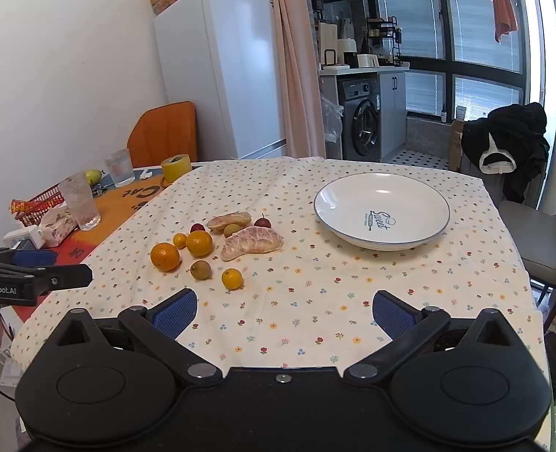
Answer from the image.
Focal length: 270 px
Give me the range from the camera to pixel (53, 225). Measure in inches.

19.3

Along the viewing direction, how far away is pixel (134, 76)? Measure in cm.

116.5

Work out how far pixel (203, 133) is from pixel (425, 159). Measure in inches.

84.6

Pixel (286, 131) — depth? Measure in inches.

53.4

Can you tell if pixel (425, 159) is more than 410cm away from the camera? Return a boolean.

False

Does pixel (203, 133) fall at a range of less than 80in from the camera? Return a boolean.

True

